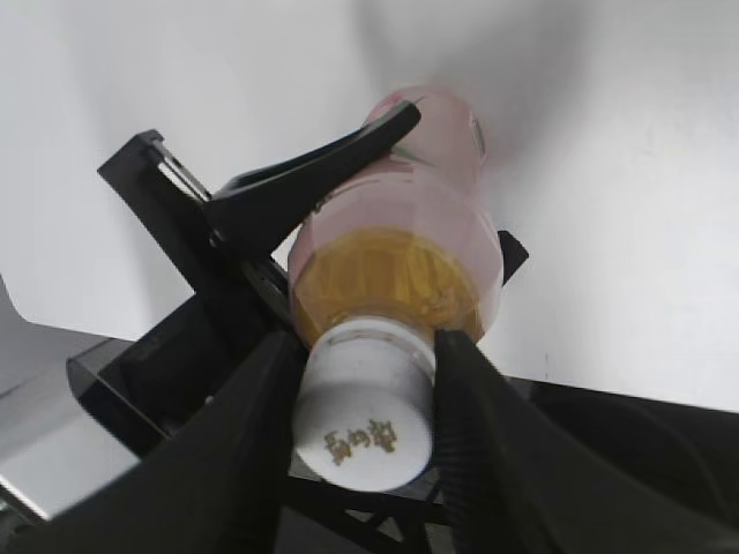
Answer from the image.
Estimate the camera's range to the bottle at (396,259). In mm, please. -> 125
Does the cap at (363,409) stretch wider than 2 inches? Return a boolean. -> false
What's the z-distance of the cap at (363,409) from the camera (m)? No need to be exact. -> 0.10
